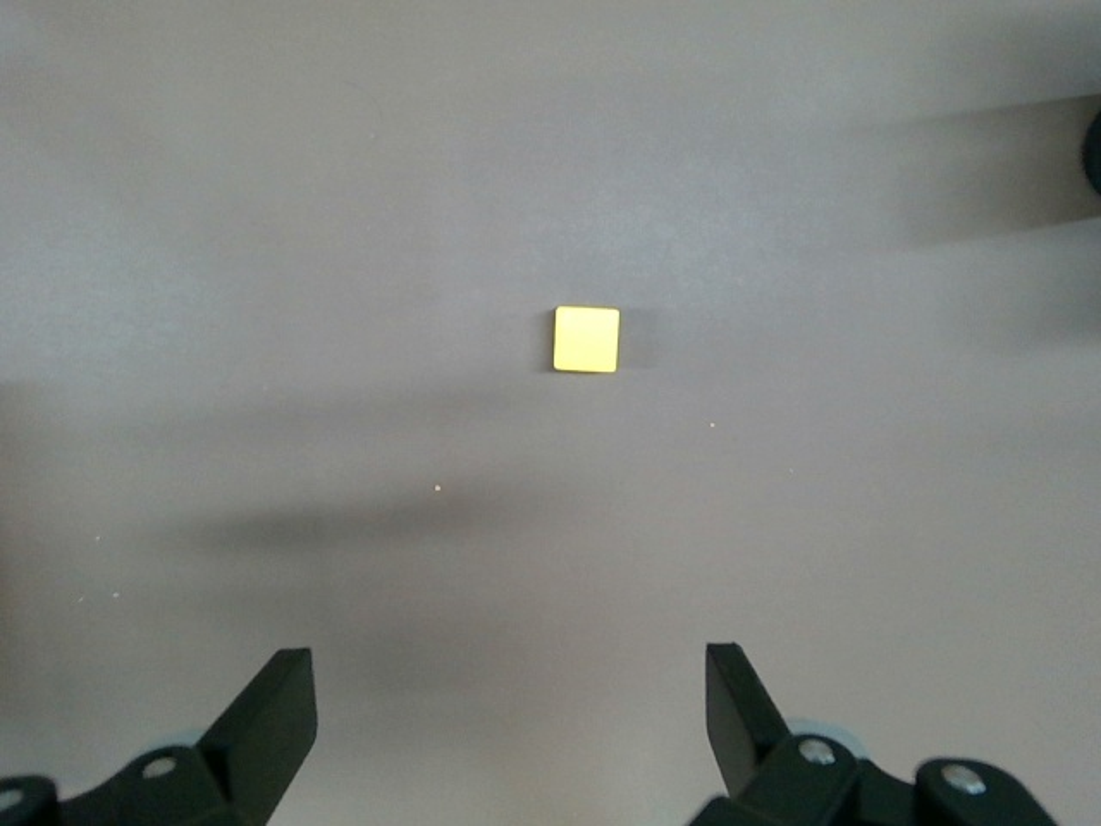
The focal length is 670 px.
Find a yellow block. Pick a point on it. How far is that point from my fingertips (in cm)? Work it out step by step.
Where the fingertips would meet: pixel (510, 658), depth ≈ 16.4 cm
Yellow block: pixel (585, 339), depth ≈ 52.3 cm
Forward = object depth − fingertip depth = 52.3 − 16.4 = 35.9 cm
Right of the fingertips ≈ 3.5 cm
Down from the fingertips ≈ -11.9 cm
Straight-line distance = √(forward² + right² + down²) = √(35.9² + 3.5² + (-11.9)²) = 38.0 cm
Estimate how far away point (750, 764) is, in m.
0.118
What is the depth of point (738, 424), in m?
0.580
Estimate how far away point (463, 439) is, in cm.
58.2
